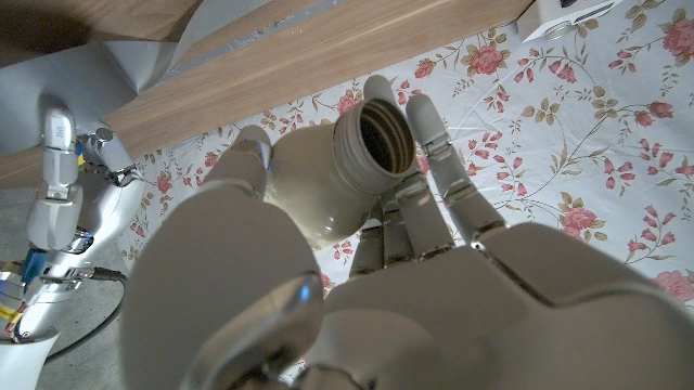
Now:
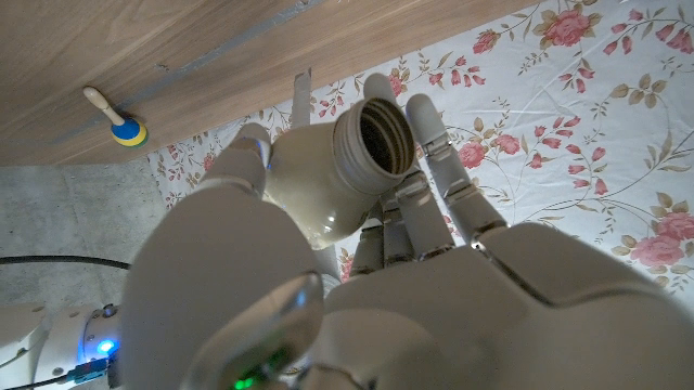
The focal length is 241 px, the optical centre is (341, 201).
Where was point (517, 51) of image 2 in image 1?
[450, 77]
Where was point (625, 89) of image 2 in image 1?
[531, 110]
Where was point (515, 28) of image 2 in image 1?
[447, 58]
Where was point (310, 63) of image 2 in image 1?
[268, 84]
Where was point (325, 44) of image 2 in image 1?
[282, 68]
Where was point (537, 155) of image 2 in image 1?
[472, 165]
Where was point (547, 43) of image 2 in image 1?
[472, 72]
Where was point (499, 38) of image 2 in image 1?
[435, 66]
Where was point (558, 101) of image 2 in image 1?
[485, 119]
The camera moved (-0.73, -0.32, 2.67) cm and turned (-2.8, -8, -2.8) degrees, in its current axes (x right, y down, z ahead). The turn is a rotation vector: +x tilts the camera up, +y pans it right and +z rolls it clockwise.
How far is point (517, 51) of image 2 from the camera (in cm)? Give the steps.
Match in image 1: (450, 77)
Lens distortion: small, but non-square pixels can throw off triangulation
Estimated depth ≈ 44.9 cm
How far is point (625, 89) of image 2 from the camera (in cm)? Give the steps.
Match in image 1: (531, 110)
Lens distortion: small, but non-square pixels can throw off triangulation
Estimated depth ≈ 40.6 cm
